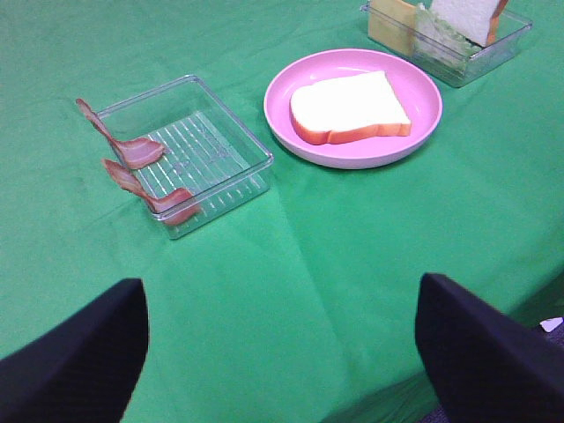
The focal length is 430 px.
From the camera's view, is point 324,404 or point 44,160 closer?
point 324,404

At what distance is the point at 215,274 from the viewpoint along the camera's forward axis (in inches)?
16.28

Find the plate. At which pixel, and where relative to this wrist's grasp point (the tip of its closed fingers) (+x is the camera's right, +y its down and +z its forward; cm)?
(423, 115), offset (17.2, -12.5, 40.4)

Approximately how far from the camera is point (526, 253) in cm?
41.5

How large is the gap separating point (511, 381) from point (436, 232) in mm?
371

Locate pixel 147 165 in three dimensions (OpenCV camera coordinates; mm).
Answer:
(-157, -32, 515)

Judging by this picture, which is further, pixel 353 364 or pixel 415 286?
pixel 415 286

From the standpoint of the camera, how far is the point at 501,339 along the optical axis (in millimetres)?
84

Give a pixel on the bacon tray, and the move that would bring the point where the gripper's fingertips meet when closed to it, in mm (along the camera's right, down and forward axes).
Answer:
(229,132), offset (-61, -103, 398)

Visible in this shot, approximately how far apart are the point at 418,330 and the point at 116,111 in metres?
0.48

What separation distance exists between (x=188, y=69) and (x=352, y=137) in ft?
0.93

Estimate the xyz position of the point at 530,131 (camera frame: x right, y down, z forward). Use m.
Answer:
(0.293, -0.071, 0.513)

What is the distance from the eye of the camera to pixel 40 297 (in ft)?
1.35

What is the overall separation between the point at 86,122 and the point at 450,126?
46.2 centimetres

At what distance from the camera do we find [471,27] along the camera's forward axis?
0.62m

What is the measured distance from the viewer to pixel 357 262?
0.41 meters

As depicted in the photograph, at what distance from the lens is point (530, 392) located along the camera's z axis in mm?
72

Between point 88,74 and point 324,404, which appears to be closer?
point 324,404

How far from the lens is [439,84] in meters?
0.58
